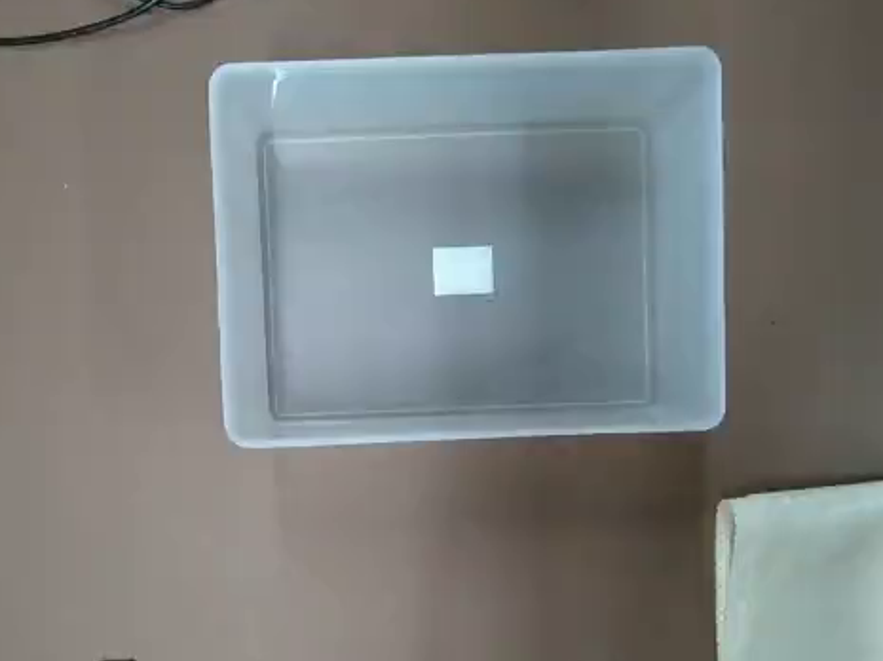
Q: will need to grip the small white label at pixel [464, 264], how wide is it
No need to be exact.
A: Approximately 4cm.
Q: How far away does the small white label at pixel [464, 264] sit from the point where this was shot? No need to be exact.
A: Approximately 56cm.
